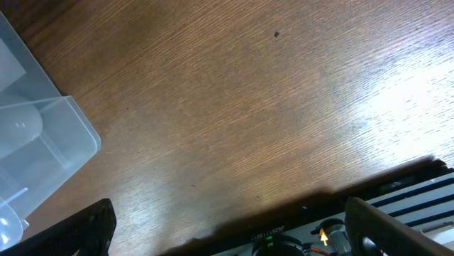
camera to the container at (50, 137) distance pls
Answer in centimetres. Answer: Approximately 29.1 cm.
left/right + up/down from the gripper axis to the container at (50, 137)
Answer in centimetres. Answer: Left: 22.4 cm, then down: 6.2 cm.
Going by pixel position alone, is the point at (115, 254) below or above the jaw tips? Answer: Below.
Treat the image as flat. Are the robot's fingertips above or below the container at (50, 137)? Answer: Below.
